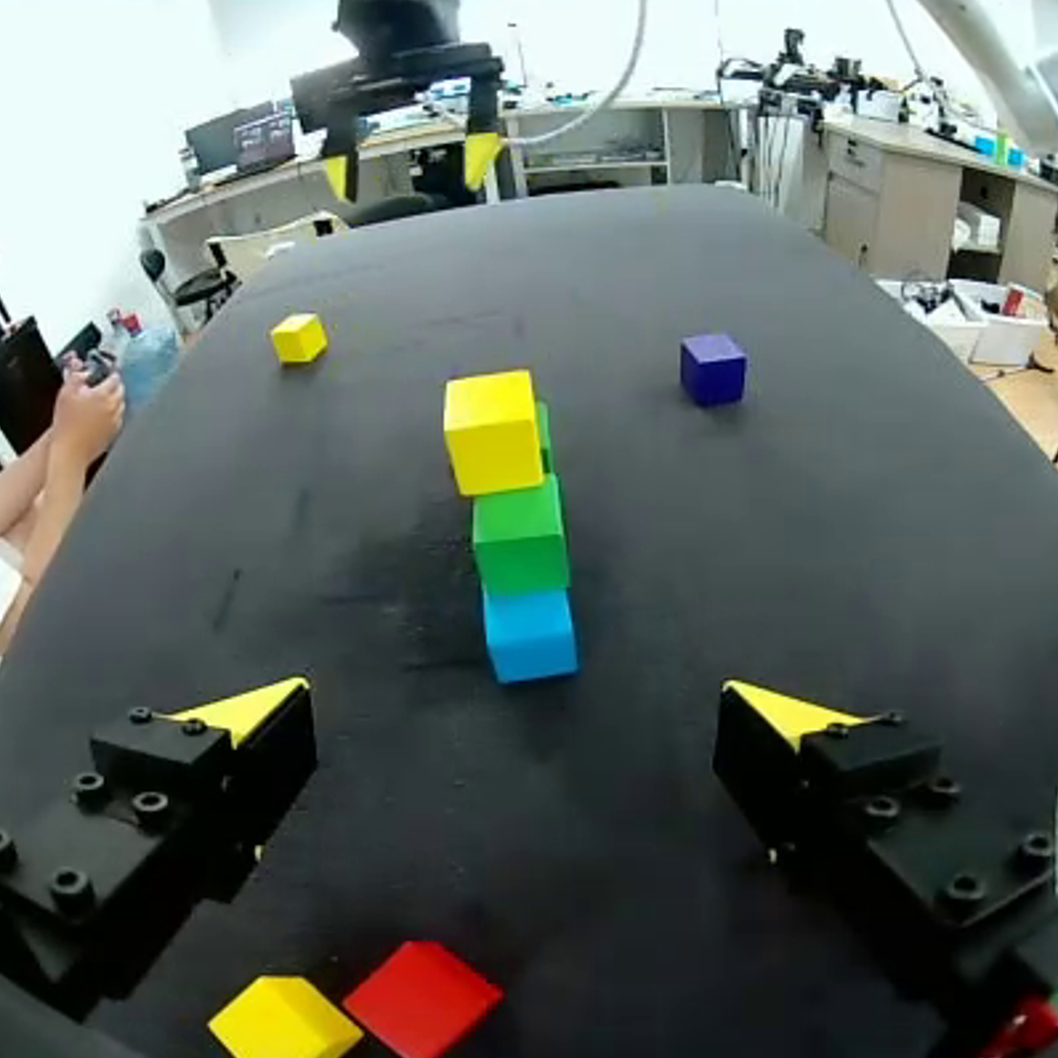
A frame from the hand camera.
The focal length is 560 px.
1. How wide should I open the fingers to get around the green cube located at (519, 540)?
~0.031m
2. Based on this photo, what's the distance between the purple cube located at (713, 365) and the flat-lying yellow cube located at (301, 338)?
~0.310m
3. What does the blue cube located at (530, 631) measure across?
~0.030m
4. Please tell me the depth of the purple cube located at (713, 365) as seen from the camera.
~0.297m
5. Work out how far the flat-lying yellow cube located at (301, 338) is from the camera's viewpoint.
~0.415m
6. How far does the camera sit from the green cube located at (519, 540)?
~0.183m
